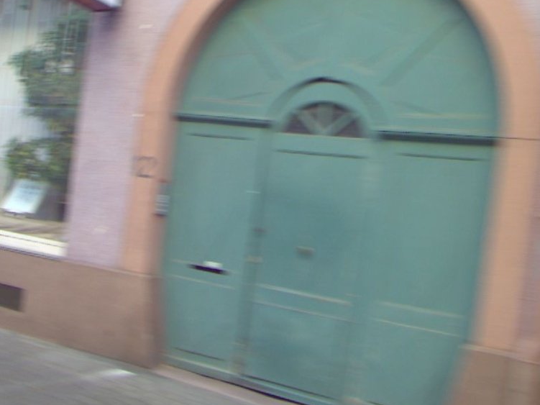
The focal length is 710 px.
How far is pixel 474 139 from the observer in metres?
5.00

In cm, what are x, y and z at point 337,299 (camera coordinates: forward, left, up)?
(537, -48, -69)

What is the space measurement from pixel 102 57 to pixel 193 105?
95cm

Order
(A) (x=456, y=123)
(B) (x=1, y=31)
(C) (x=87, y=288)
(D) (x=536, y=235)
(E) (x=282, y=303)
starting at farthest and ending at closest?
1. (B) (x=1, y=31)
2. (C) (x=87, y=288)
3. (E) (x=282, y=303)
4. (A) (x=456, y=123)
5. (D) (x=536, y=235)

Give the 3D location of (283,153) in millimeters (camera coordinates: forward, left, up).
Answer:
(5622, -86, 365)

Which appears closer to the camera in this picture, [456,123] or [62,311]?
[456,123]

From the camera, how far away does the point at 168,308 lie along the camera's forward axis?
19.3 feet

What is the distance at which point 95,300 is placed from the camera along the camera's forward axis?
5.90m

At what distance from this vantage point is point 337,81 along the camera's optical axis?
547cm

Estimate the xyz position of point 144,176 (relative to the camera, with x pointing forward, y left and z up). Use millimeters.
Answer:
(5785, 1046, 206)

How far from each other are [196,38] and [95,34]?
3.25 feet

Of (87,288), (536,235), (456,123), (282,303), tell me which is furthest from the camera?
(87,288)

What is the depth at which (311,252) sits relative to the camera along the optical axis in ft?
17.8

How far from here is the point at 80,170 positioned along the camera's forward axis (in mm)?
6082

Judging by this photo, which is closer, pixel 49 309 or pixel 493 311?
pixel 493 311

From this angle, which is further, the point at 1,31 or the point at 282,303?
the point at 1,31

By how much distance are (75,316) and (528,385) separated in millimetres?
3537

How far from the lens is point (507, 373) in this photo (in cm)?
464

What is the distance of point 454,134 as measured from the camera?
5.05m

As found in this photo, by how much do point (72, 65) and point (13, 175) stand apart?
1.21m

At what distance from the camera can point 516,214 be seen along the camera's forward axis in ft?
15.5

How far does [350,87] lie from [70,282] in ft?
9.30

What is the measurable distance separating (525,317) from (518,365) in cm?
29
